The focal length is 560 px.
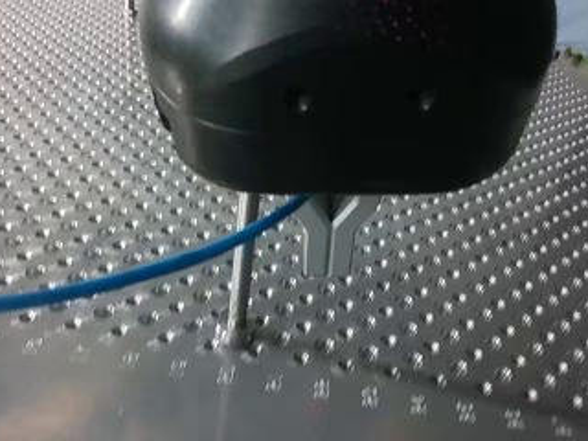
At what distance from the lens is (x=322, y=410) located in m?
0.219

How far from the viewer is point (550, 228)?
1.199ft

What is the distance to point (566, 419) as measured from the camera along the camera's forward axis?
233 millimetres

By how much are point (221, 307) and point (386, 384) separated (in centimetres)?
8.3

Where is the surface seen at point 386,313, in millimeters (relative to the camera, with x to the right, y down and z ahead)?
(46, 46, 276)

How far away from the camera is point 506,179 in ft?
1.369

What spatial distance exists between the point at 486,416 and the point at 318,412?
7.0 cm

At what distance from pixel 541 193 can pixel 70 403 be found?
34.0 centimetres

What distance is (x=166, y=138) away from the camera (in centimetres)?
40.0

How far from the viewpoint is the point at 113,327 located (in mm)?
241

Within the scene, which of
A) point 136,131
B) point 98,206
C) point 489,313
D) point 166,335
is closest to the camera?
point 166,335

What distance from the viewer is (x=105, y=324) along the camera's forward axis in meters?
0.242

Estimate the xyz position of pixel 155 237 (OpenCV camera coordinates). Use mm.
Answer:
(-75, 9, 300)

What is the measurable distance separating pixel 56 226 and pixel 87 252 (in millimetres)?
27

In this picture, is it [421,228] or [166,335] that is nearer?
[166,335]

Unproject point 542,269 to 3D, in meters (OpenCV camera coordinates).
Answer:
(0.143, 0.028, 0.324)

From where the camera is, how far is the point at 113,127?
0.403 m

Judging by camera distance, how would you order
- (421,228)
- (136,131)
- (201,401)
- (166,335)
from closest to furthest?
(201,401)
(166,335)
(421,228)
(136,131)

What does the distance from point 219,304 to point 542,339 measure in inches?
6.23

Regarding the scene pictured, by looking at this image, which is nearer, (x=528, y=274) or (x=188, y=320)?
(x=188, y=320)

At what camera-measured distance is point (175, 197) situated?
0.336 meters

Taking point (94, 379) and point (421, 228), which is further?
point (421, 228)
